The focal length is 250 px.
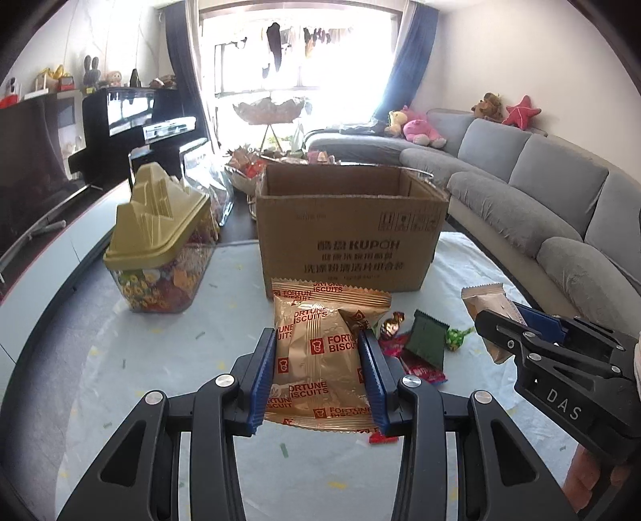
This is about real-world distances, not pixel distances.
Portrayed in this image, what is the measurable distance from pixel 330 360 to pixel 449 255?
17.13 inches

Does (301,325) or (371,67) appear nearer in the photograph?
(301,325)

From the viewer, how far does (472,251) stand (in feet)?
1.459

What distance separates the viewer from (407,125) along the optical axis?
6.713 feet

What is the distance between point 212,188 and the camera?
51.7 centimetres

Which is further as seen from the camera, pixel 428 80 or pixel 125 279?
pixel 428 80

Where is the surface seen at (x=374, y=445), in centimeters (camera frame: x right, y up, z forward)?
(5.3, -15.8, 18.2)

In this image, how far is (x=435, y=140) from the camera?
185.9cm

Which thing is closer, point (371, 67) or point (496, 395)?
point (496, 395)

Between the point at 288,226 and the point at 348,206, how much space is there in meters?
0.069

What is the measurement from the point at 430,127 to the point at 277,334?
2611 mm

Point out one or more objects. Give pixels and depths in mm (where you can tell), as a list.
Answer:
- grey sofa (541, 192)
- open cardboard box (349, 229): 275 mm
- gold castle-shaped lid (160, 240): 260 mm

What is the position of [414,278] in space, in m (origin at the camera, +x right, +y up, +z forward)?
(0.142, -0.008, 0.339)

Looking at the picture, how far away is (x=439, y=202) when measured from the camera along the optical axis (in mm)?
262

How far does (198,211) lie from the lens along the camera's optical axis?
346 millimetres

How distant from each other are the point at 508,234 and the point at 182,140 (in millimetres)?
2492

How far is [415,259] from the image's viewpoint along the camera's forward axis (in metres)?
0.315

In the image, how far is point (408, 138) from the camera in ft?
6.683
